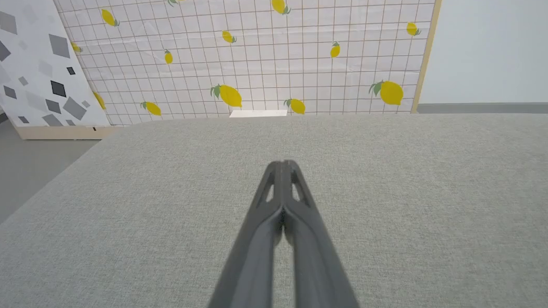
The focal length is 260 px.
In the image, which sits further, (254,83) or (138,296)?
(254,83)

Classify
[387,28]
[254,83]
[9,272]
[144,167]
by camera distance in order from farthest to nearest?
[254,83], [387,28], [144,167], [9,272]

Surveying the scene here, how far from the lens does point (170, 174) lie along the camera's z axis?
335 mm

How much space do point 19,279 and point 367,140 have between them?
16.65 inches

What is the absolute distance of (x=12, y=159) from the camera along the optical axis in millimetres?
1113

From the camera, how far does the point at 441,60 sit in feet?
3.21

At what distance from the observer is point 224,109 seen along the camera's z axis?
39.71 inches

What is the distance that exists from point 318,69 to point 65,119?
1.14 m

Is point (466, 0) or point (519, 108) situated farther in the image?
point (519, 108)

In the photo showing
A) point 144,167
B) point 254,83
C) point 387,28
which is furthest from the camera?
point 254,83

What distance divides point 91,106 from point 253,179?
109.8 cm

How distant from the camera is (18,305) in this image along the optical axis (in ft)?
0.67

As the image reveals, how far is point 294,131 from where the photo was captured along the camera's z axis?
0.41 meters

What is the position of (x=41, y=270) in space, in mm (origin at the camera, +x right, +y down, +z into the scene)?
(-224, 113, 234)

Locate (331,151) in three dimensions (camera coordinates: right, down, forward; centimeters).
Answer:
(7.6, -0.4, 34.4)

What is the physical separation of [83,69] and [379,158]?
3.755 feet

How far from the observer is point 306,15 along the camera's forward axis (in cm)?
78.8

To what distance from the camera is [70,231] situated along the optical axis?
0.27 metres

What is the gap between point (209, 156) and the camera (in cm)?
36.2

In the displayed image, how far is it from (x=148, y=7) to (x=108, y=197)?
2.509 feet

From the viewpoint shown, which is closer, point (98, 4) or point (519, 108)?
point (98, 4)

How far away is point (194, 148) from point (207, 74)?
627 mm

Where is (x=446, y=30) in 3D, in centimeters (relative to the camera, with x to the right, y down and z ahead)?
(63.2, -45.6, 91.8)
